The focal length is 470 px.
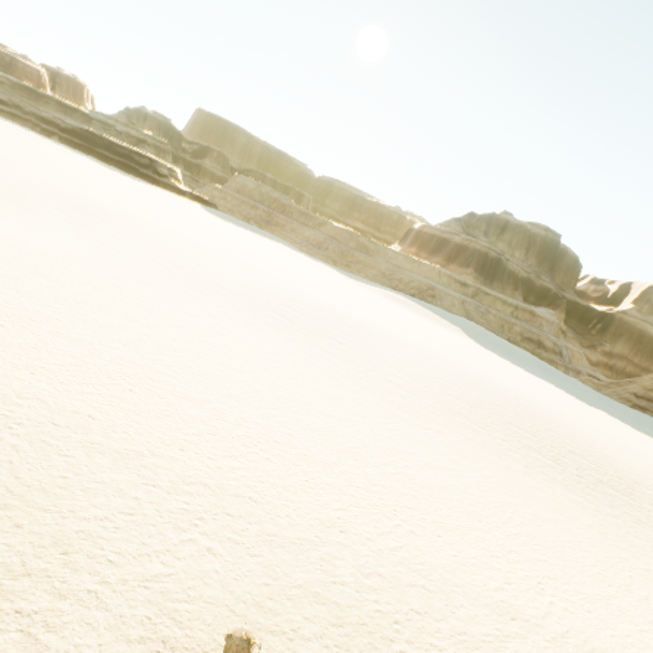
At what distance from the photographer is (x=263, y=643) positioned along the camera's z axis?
19.2 feet

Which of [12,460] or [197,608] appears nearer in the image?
[197,608]

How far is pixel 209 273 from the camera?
30499 mm

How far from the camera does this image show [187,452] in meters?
9.43

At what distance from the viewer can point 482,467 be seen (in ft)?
56.2

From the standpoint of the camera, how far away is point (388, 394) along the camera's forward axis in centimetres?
2125

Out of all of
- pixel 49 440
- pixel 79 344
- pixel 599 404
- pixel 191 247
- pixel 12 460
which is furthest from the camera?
pixel 599 404

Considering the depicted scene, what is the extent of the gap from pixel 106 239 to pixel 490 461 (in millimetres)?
22993

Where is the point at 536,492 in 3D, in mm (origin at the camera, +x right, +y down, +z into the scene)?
(7579, 6094, 17134)

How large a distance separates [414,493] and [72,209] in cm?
2975

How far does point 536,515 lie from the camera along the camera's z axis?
14886 millimetres

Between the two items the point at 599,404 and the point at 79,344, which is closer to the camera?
the point at 79,344

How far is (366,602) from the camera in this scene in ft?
24.7

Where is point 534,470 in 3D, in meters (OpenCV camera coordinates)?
(8.67, 6.11, 19.85)

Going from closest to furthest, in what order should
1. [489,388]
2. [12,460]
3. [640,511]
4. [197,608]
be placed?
[197,608] → [12,460] → [640,511] → [489,388]

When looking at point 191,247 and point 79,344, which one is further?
point 191,247

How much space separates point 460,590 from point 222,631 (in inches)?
212

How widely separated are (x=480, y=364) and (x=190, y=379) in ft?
130

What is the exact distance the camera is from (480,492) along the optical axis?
1470 centimetres

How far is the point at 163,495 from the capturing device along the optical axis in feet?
25.6

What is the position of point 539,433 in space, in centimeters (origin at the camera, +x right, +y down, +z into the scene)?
(1222, 633, 2766)

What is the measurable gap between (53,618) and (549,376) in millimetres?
74719

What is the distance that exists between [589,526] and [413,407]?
774cm
